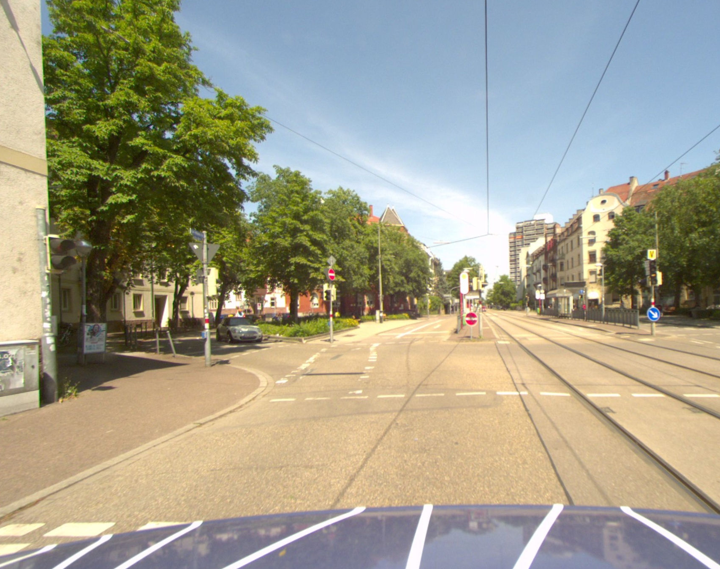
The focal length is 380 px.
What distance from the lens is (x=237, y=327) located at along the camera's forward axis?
22216 mm

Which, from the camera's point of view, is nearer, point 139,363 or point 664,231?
point 139,363

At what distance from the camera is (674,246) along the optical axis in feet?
91.5

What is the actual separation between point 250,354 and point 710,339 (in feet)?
64.8

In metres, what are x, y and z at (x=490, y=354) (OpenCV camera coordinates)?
(4.58, 2.41, 12.55)

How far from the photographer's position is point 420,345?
16.6 m

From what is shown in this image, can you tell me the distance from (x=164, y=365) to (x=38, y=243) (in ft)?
24.8

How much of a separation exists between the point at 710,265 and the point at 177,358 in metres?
30.4

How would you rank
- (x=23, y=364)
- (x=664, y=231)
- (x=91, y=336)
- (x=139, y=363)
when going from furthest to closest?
(x=664, y=231) > (x=139, y=363) > (x=91, y=336) > (x=23, y=364)

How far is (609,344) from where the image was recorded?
14199 mm

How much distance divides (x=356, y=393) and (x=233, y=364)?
7.71 meters

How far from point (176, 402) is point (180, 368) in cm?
556

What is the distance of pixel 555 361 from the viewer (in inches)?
407

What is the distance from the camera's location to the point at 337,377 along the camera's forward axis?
10150 mm

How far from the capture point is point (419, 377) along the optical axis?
358 inches

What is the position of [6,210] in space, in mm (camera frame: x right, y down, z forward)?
(-5389, -1098, 7274)

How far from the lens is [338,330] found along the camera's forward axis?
27.3 metres

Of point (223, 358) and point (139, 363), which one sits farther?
point (223, 358)

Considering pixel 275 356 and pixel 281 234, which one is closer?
pixel 275 356

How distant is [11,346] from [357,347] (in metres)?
12.6

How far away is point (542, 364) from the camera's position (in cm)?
989

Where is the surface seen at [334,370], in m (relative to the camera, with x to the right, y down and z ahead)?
(-0.62, 2.51, 11.24)

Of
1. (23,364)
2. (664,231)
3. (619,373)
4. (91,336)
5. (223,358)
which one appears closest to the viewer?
(23,364)
